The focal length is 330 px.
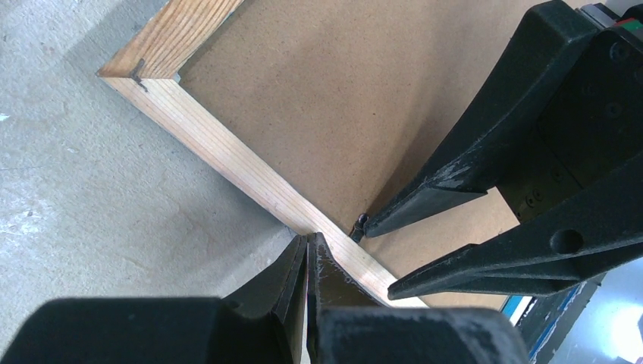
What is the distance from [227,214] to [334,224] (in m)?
0.054

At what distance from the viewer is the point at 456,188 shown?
164 millimetres

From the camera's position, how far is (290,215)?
0.474 feet

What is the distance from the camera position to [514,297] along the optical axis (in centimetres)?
28.5

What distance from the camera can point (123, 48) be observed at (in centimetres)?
10.3

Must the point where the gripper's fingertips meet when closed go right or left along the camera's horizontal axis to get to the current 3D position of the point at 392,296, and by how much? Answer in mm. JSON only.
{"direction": "right", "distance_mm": 40}

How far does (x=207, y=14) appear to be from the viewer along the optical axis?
0.113 meters

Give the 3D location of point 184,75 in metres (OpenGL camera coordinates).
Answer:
(-0.052, 0.041, -0.120)

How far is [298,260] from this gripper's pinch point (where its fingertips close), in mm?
39

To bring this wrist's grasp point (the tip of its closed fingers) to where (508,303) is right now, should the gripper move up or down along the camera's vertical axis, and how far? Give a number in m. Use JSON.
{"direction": "down", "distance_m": 0.079}

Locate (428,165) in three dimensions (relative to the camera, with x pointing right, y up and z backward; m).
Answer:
(0.047, 0.009, -0.150)

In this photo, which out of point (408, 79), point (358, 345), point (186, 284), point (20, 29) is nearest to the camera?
point (358, 345)

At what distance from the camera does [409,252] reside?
8.05 inches

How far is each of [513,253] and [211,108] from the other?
4.98 inches

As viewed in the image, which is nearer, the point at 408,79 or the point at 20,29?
the point at 20,29

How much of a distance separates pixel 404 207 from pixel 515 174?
59mm

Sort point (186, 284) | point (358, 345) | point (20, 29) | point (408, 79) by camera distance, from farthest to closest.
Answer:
point (408, 79) → point (186, 284) → point (20, 29) → point (358, 345)

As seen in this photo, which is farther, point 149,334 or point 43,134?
point 43,134

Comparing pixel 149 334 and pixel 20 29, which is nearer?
pixel 149 334

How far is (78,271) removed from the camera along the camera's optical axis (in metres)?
0.121

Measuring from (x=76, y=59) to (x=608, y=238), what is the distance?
17.8 centimetres

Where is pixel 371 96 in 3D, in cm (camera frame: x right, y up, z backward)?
(2.2, 4.4, -16.2)

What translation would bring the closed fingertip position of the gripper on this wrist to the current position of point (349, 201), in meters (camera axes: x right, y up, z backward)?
(0.020, 0.017, -0.021)

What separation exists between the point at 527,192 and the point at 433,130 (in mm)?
60

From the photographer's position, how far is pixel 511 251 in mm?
119

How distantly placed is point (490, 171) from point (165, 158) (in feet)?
0.492

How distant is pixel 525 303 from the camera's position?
318 millimetres
